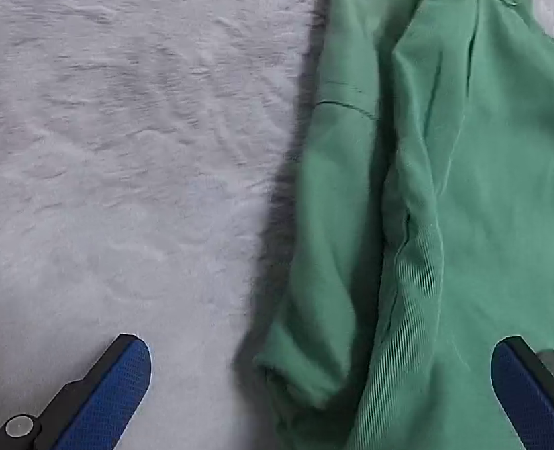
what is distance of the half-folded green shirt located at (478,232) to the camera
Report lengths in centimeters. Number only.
18.2

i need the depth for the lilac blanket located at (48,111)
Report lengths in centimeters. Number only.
11.7

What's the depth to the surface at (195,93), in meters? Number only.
0.143

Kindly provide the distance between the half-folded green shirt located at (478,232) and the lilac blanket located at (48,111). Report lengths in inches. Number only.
7.4

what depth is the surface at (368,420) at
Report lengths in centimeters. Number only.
12.6

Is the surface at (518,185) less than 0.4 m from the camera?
Yes.

